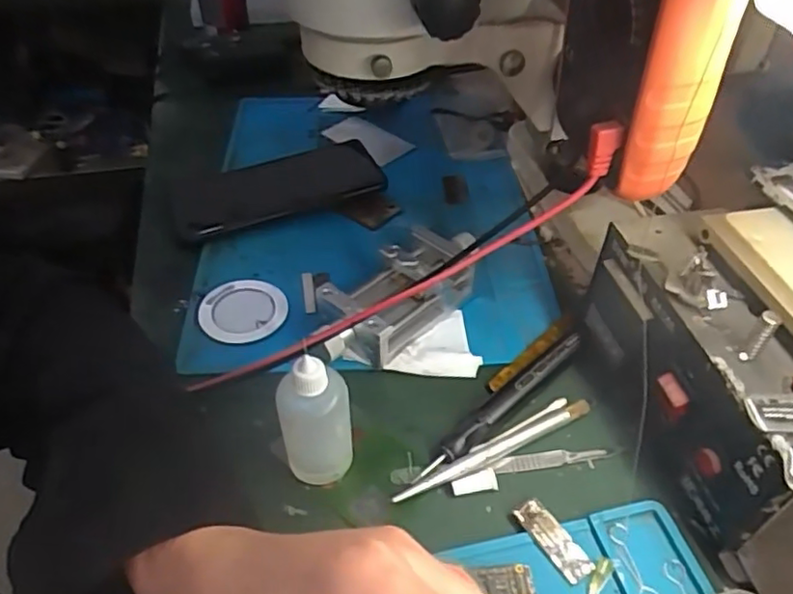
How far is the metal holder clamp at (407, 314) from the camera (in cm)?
41.2
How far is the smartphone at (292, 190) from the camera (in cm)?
51.6
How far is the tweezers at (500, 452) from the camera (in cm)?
34.4
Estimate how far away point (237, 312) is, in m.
0.417
